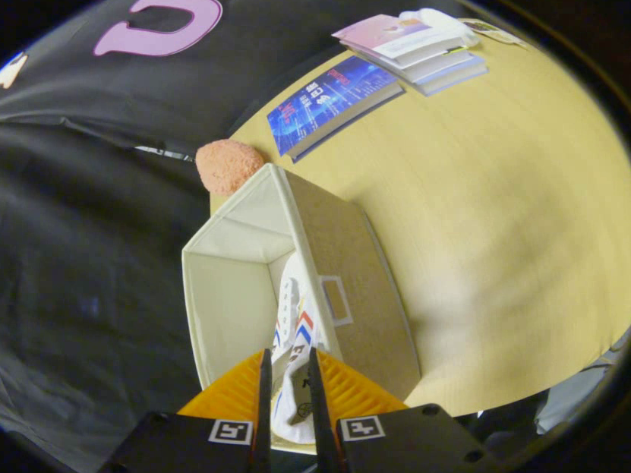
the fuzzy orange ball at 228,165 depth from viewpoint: 0.450 m.
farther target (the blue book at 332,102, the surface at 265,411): The blue book at 332,102.
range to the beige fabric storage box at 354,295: 0.190 m.
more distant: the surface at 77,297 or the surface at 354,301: The surface at 77,297.
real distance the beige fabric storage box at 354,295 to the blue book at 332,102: 0.378 m.
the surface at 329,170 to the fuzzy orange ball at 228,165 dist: 0.200 m.
